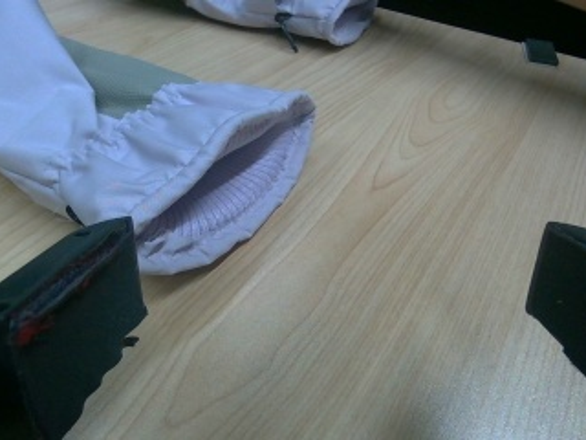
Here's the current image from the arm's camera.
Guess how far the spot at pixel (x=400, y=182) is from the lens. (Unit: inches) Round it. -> Around 8in
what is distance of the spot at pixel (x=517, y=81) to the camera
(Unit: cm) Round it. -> Around 28cm
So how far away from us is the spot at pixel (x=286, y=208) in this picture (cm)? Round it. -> Around 18cm
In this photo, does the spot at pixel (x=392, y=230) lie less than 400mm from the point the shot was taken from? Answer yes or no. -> Yes
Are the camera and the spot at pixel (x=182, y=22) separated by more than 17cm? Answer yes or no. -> Yes
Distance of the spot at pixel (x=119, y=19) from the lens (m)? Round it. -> Around 0.34m
